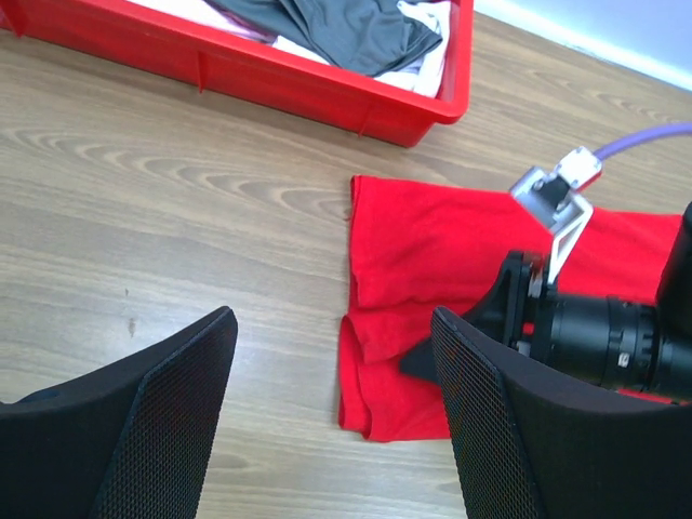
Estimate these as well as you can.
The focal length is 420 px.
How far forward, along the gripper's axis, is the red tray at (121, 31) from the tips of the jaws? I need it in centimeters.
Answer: 26.4cm
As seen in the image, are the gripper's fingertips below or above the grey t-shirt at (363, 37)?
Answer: below
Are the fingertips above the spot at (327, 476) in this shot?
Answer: yes
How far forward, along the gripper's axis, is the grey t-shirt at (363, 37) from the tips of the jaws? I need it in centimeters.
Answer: 30.6cm
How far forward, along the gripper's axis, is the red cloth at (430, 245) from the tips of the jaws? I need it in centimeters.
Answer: 17.8cm
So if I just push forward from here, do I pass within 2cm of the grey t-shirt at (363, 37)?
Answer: no
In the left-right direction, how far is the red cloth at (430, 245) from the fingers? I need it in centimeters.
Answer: right by 8.1cm
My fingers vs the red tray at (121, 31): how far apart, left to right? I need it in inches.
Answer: left by 6.6in
